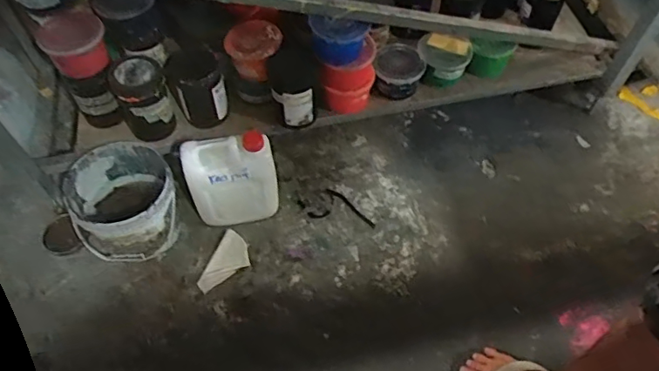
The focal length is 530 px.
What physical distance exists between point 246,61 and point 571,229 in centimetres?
85.9

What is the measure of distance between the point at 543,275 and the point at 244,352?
69.1 cm

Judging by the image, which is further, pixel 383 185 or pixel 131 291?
pixel 383 185

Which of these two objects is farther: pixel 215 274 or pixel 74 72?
pixel 215 274

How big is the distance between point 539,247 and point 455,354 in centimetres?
34.1

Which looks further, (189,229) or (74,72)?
(189,229)

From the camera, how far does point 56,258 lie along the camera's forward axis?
1.258m

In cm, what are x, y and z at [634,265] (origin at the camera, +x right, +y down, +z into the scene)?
(69.5, 18.2, 122.1)

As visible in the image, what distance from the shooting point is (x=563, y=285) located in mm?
1207

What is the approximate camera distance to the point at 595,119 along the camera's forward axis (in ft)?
4.863

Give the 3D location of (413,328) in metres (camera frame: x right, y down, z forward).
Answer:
(0.184, 0.313, 1.168)

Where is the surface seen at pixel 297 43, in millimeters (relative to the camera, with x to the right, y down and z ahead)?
(-73, -326, 1221)

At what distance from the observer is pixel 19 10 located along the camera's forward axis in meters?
1.077

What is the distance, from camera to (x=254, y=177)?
1138 millimetres

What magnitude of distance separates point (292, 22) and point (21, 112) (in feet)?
2.208

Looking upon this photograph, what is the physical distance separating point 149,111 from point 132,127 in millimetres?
56

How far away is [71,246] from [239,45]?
627mm

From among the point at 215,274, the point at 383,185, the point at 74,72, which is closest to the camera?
the point at 74,72

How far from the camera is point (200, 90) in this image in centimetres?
115.1

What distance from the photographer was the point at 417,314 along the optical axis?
1184 millimetres

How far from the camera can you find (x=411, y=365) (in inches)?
43.97

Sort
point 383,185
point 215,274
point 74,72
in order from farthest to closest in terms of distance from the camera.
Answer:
1. point 383,185
2. point 215,274
3. point 74,72

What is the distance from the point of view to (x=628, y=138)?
1.480 m
